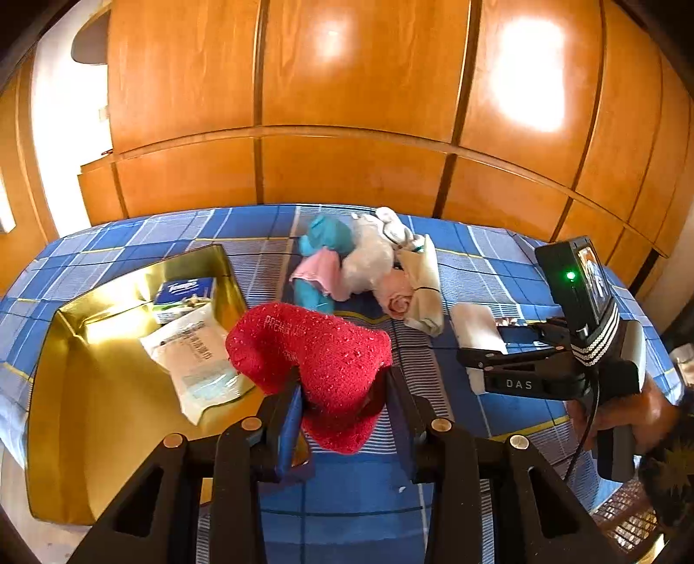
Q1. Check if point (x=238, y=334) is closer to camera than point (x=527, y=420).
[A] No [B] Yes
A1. B

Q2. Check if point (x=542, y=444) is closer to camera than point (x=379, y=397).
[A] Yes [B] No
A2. B

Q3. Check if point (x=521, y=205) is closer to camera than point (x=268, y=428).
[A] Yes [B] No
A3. B

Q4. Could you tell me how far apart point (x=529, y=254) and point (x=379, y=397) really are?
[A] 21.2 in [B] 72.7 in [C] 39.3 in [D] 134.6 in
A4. A

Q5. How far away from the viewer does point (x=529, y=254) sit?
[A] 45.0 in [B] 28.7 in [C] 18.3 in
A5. C

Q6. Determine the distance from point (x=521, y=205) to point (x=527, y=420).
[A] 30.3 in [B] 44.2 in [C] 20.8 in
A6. C

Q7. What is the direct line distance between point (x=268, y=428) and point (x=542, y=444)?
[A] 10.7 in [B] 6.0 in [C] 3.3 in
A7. A

